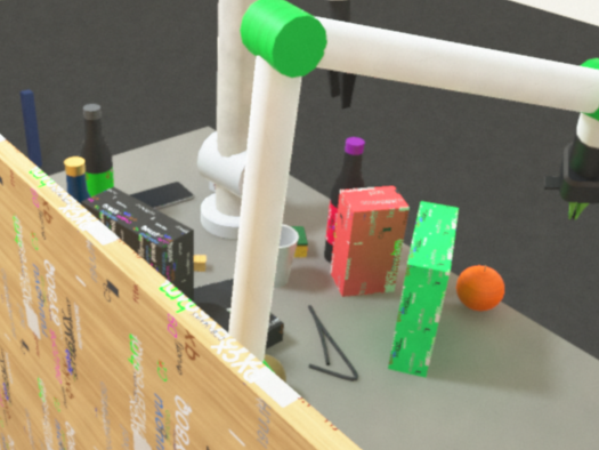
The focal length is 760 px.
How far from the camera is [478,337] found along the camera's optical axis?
1230 millimetres

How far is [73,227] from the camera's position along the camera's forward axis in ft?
1.97

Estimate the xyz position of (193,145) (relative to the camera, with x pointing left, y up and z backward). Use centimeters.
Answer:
(24.0, 18.0, -171.3)

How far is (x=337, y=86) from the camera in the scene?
5.175 feet

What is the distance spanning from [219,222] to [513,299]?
5.447 ft

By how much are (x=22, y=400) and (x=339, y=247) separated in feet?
1.90

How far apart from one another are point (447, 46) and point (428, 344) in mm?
521

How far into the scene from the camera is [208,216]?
1405 millimetres

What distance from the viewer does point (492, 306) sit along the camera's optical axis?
1261 mm

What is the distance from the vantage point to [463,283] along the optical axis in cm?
126.1

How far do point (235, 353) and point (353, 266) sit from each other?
77.8cm

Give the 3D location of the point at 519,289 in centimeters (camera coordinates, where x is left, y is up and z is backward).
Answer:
(-78.5, -23.1, -281.7)

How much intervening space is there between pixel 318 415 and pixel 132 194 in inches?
43.87

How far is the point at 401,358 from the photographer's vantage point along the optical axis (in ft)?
3.72

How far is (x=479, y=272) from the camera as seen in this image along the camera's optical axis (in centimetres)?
126.0

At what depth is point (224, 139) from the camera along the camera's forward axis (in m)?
1.33

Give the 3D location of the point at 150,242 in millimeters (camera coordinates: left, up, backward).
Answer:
(199, -24, -1004)

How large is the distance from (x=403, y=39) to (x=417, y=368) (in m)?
0.58
